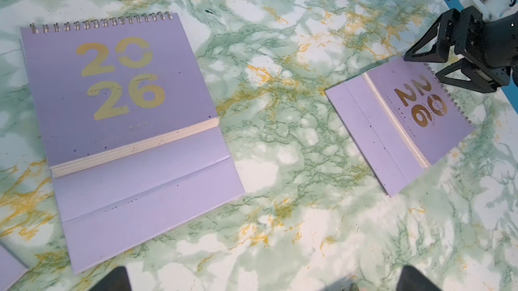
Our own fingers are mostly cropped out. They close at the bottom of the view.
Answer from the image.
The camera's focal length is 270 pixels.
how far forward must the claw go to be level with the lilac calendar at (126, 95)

About 18.8 centimetres

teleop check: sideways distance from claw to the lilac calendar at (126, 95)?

Left: 12.9 centimetres

